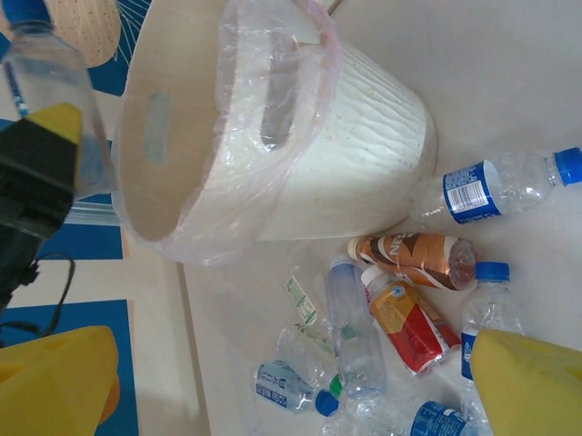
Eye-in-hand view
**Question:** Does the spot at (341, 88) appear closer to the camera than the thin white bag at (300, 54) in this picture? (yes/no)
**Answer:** no

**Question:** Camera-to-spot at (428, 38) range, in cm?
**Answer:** 45.2 centimeters

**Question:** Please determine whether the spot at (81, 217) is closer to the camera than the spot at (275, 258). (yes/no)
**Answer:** no

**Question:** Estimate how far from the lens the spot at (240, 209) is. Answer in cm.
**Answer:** 27.3 centimeters

